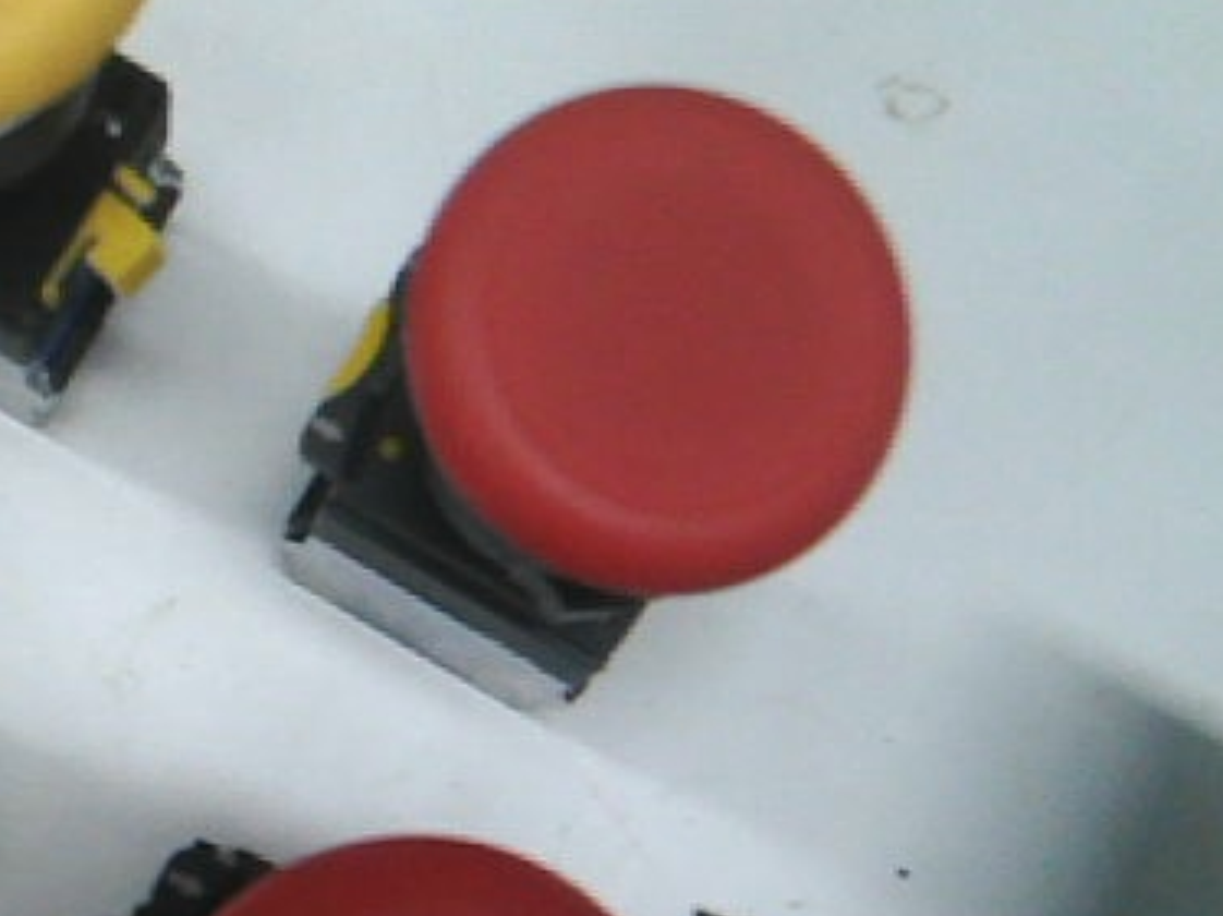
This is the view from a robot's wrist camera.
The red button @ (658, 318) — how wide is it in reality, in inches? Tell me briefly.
The span of the red button @ (658, 318) from edge to edge is 1.5 inches.

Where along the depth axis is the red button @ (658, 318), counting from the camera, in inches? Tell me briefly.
The z-distance from the camera to the red button @ (658, 318) is 4.6 inches.

